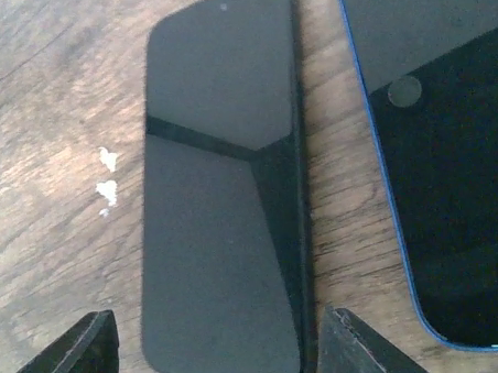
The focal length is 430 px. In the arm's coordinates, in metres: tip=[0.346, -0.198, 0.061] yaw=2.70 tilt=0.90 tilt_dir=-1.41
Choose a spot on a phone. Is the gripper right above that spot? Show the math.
Phone: at (229, 304)
Spot straight below the gripper: (307, 323)
Error right in the image ≈ -0.028 m
Error up in the image ≈ 0.006 m
Image right, in the arm's axes = (cos(yaw), sin(yaw)) = (cos(2.70), sin(2.70)) = (-0.904, 0.427)
Image up, in the arm's axes = (-sin(yaw), cos(yaw)) = (-0.427, -0.904)
Move = error right × image right + error up × image up = -0.028 × (-0.904, 0.427) + 0.006 × (-0.427, -0.904) = (0.023, -0.017) m
Target = tip + move = (0.346, -0.198) + (0.023, -0.017) = (0.369, -0.215) m
Distance to move = √(0.023² + (-0.017)²) = 0.029 m
Lined up (within 0.02 m)? 0.029 ≥ 0.02, so no
